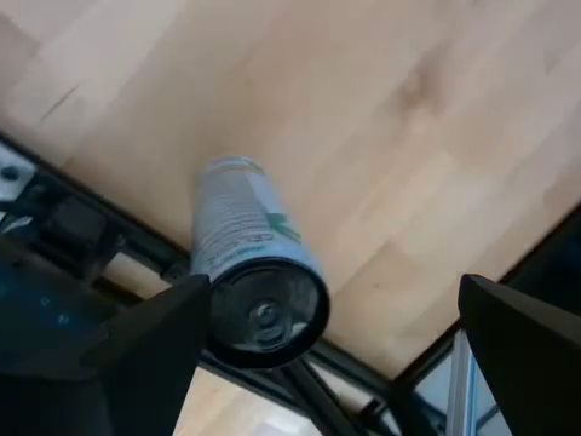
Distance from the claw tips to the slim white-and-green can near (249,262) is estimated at 4.4 cm.
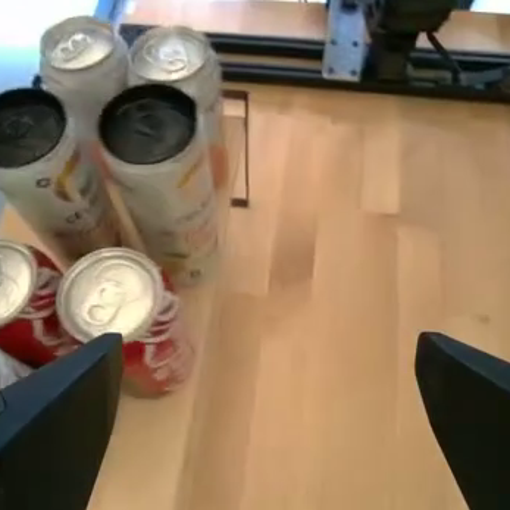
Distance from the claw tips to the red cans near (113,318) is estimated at 14.2 cm.
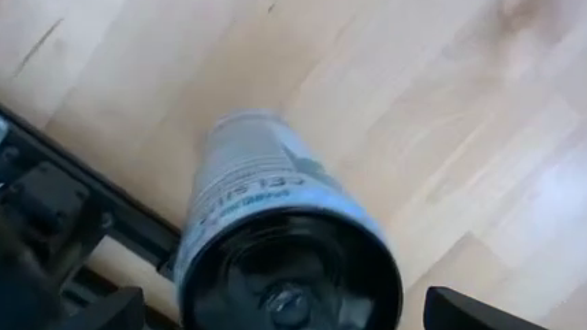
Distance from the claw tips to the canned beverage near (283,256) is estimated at 1.5 cm.
